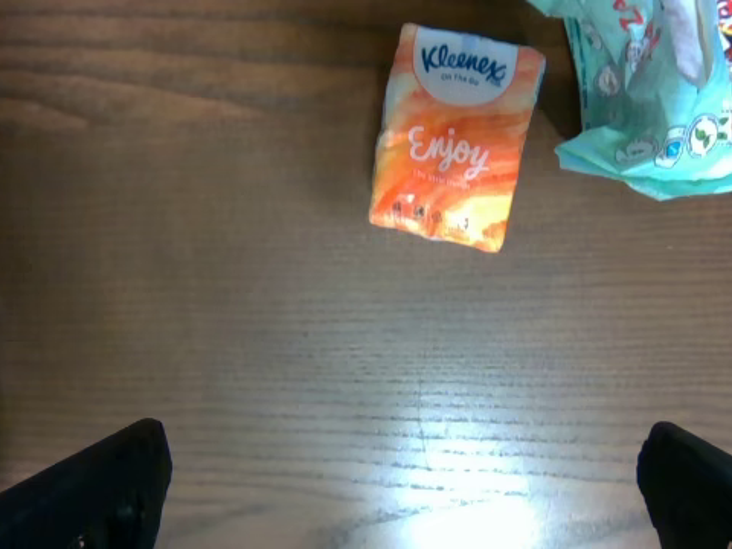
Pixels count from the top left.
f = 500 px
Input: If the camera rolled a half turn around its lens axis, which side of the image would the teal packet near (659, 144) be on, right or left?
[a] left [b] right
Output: [a]
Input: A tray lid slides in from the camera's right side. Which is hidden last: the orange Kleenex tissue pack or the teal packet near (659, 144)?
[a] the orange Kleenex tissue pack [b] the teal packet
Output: [a]
